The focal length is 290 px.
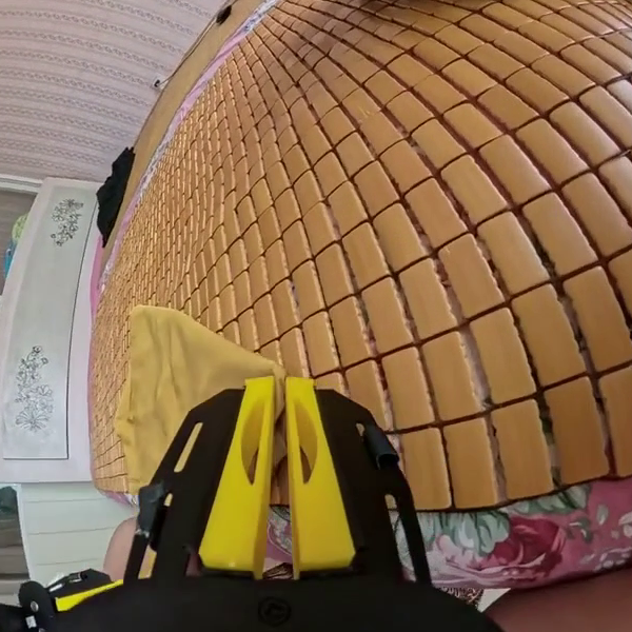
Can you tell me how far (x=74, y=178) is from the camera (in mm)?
1317

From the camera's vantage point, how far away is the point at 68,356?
3.178ft

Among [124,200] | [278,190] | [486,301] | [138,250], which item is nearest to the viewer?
[486,301]

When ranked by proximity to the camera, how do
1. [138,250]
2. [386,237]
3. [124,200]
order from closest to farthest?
[386,237] < [138,250] < [124,200]

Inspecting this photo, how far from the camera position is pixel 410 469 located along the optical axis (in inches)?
4.33

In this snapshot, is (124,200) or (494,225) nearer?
(494,225)

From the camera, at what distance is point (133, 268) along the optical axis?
55.9cm

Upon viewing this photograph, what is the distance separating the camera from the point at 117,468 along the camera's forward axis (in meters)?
0.454

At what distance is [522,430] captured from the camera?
0.281ft

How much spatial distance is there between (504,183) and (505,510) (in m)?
0.128

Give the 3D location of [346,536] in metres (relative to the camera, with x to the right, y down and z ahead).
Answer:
(0.008, 0.049, 0.054)

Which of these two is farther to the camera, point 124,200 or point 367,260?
point 124,200

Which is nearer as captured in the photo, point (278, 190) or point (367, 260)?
point (367, 260)

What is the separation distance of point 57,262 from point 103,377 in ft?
2.889

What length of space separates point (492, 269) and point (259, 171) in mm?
205

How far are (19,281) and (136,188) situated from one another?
825 mm

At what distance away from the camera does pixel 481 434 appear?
9.5 centimetres

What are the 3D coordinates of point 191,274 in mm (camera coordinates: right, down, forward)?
(-134, -49, 305)

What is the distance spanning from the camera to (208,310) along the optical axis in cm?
26.0

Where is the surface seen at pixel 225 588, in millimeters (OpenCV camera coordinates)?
(-15, 48, 36)

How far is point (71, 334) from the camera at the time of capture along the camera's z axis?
39.86 inches

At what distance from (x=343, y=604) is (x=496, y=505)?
0.080m

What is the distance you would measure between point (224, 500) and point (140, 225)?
2.319 ft
